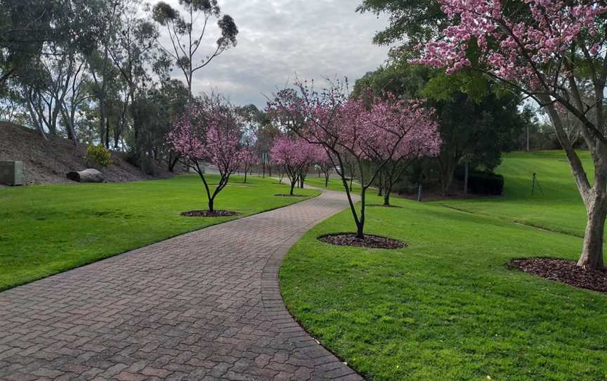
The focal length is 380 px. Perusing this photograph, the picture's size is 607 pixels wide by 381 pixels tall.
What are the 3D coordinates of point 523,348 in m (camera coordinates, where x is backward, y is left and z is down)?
(-3.60, -2.05, 1.47)

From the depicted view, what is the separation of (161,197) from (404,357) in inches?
669

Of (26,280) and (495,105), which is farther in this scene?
(495,105)

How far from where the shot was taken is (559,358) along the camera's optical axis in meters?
3.41

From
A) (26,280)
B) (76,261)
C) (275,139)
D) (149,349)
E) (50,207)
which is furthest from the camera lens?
(275,139)

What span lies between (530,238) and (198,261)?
372 inches

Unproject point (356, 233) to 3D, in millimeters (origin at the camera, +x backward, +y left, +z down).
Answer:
(-9562, -1318, 1074)

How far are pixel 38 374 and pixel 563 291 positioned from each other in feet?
20.3

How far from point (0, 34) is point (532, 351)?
1379cm

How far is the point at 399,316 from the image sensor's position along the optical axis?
423cm

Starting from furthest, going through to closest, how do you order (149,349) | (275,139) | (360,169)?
(275,139), (360,169), (149,349)

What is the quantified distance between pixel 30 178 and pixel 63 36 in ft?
50.7

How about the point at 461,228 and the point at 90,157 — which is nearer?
the point at 461,228

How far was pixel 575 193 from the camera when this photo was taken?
109ft

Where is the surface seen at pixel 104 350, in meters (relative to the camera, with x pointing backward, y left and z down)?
(-3.37, 1.74, 1.40)

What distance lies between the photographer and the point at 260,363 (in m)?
3.21

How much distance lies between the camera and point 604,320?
4352 millimetres

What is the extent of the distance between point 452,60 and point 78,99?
175 ft

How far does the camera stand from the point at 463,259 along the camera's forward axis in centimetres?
718

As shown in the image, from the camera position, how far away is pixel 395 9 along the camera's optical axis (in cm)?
1007

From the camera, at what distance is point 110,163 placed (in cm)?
3388

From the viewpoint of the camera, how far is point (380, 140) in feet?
55.8

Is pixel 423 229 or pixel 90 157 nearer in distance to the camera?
pixel 423 229
